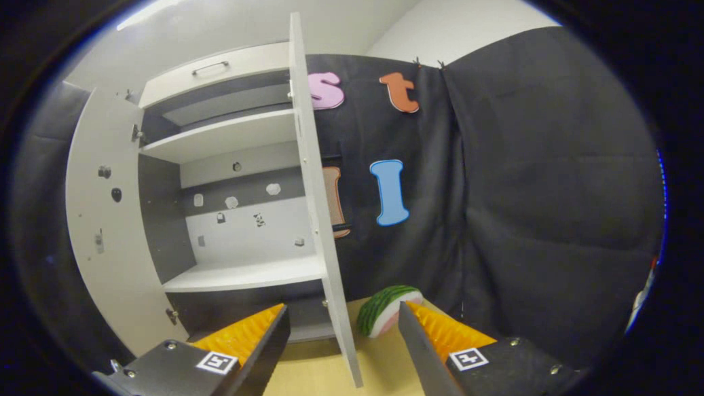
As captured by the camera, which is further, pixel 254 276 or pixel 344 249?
pixel 344 249

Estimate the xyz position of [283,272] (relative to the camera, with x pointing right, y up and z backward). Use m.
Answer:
(-0.193, -0.235, -0.558)

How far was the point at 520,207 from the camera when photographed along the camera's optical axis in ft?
2.303

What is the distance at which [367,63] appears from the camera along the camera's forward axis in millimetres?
925

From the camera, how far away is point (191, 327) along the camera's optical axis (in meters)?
0.421

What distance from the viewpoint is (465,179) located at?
3.287 ft

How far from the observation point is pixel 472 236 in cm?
97.2

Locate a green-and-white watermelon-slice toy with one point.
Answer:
(384, 307)

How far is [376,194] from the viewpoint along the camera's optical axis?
0.912 m

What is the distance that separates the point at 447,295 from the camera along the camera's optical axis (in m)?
1.003

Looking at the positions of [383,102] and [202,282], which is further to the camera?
[383,102]

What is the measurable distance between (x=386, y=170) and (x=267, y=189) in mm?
496

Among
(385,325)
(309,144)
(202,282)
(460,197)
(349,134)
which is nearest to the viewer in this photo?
(309,144)

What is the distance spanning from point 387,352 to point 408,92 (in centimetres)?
126.0

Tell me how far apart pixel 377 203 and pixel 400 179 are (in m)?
0.161

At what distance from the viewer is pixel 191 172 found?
0.635 meters

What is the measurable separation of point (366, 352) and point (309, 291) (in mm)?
374

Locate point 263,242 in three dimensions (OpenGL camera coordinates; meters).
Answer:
(-0.310, -0.172, -0.704)
